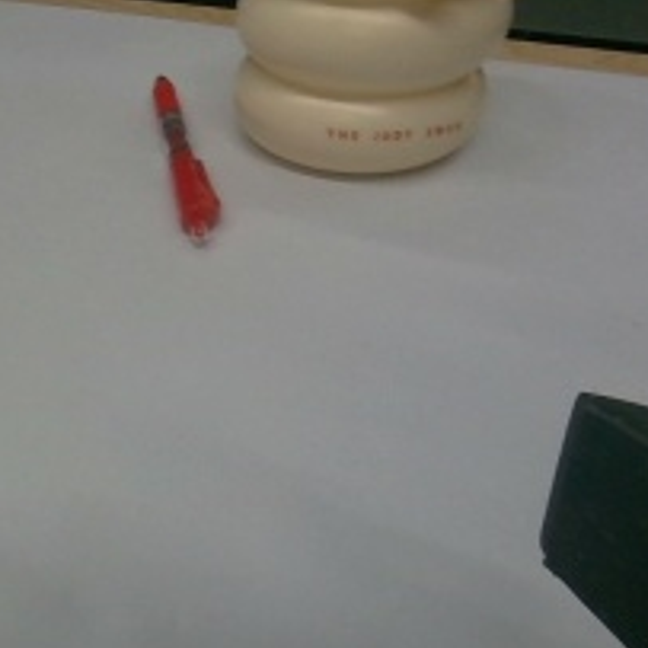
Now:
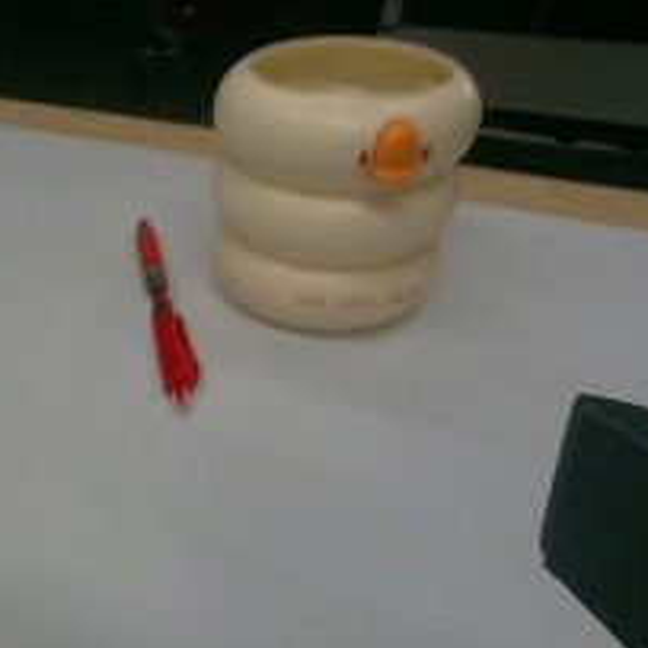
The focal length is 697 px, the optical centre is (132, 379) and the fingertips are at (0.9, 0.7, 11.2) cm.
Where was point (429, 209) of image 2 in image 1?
[476, 26]
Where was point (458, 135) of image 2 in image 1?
out of view
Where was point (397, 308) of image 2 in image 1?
[436, 147]
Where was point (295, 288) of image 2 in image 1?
[324, 122]
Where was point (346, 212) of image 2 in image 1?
[384, 23]
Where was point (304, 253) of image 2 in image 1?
[336, 79]
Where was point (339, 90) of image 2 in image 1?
out of view
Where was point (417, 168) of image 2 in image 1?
out of view
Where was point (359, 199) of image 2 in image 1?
[399, 8]
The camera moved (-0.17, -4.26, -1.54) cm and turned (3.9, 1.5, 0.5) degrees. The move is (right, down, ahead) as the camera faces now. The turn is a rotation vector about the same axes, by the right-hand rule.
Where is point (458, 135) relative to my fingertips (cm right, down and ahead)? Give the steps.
Same point in image 1: out of view, so can't triangulate
Depth by eye ≈ 25.1 cm
Right of the camera = (x − centre x) × depth ÷ focal length = (458 − 132) × 25.1 ÷ 697 = 11.7 cm
Down from the camera = (y − centre y) × depth ÷ focal length = (135 − 379) × 25.1 ÷ 697 = -8.8 cm
Offset = (right, down, depth) − fingertips = (11.7, -8.8, 25.1) − (0.9, 0.7, 11.2) = (10.8, -9.5, 13.9) cm
Between the fingers? no
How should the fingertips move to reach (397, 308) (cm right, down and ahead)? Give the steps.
Same point in image 1: (436, 147)
Lens distortion: small
With the camera's turn undone = (436, 147) rotated by (-3.9, -1.5, -0.5) degrees = (407, 198)
Parallax in y = 198 − 308 = -110 px
Pixels from centre = 198 − 379 = -181 px
Depth = (focal length × move down − pixels from centre × move ahead) ÷ parallax = (697 × (-4.26) − (-181) × (-1.54)) ÷ (-110) = (-2969.22 − 278.74) ÷ (-110) = -3247.96 ÷ (-110) = 29.5 cm
Right of the camera = (x − centre x) × depth ÷ focal length = (397 − 132) × 29.5 ÷ 697 = 11.2 cm
Down from the camera = (y − centre y) × depth ÷ focal length = (308 − 379) × 29.5 ÷ 697 = -3.0 cm
Offset = (right, down, depth) − fingertips = (11.2, -3.0, 29.5) − (0.9, 0.7, 11.2) = (10.3, -3.7, 18.3) cm
Between the fingers? no
